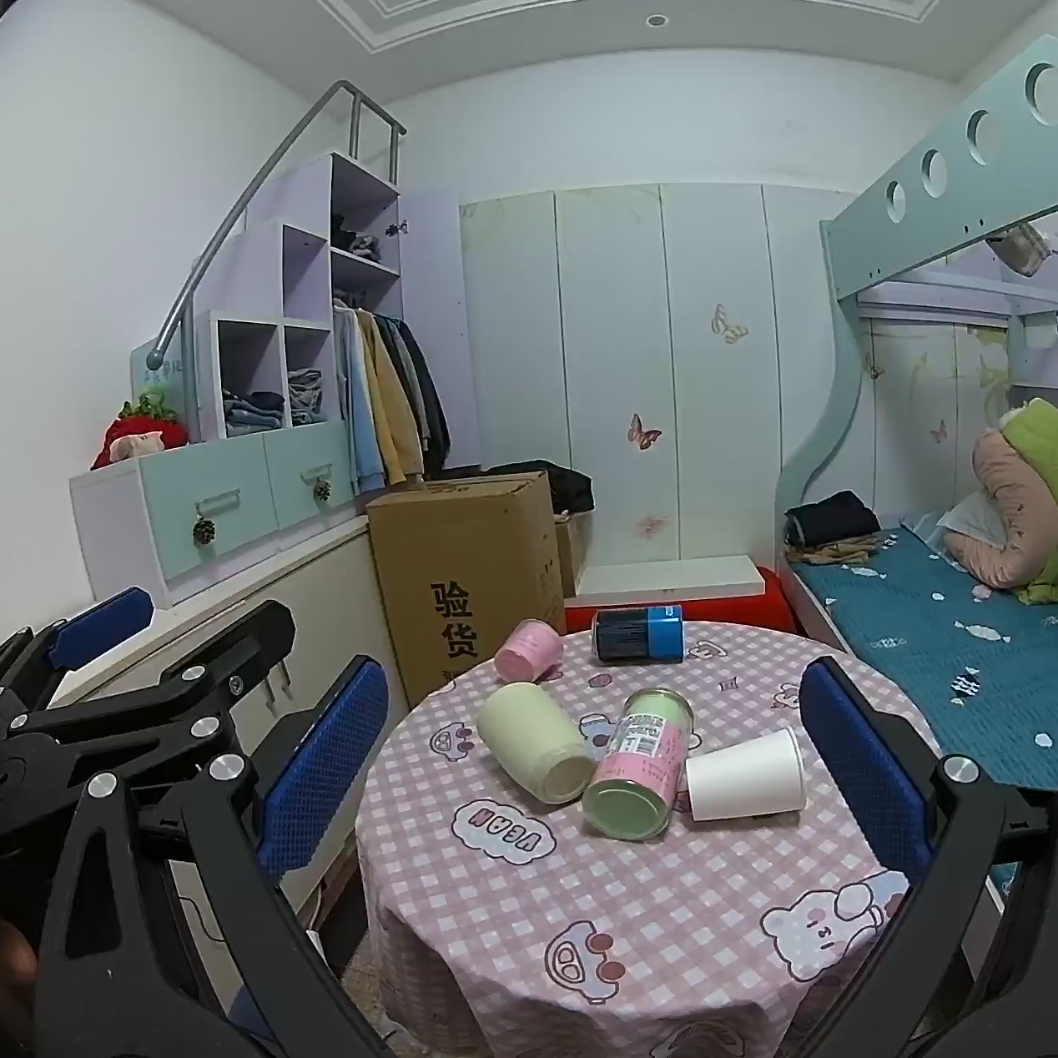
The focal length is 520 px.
How far away from the viewer does the white paper cup @ [756, 777] sit? In cm, please. Roughly is fine.
=> 34 centimeters
which one closer to camera, the pink cup @ [533, 649] or the cardboard box @ [571, 528]?
=> the pink cup
Does the pink cup @ [533, 649] fit in 10 centimeters of space side to side? Reply YES or NO.
=> YES
